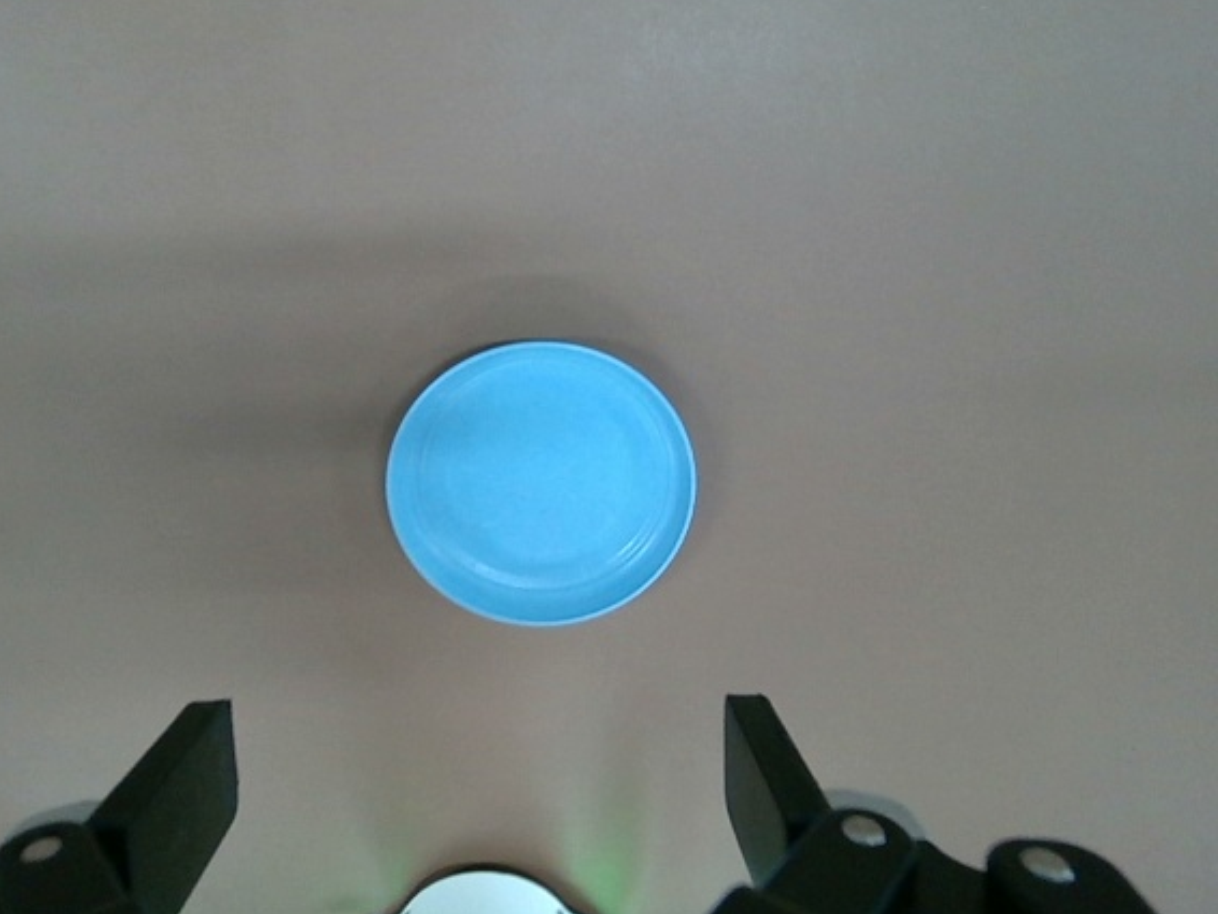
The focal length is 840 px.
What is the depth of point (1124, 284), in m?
0.515
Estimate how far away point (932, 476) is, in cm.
55.7
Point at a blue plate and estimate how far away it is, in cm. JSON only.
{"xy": [541, 469], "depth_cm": 55.0}
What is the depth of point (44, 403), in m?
0.541
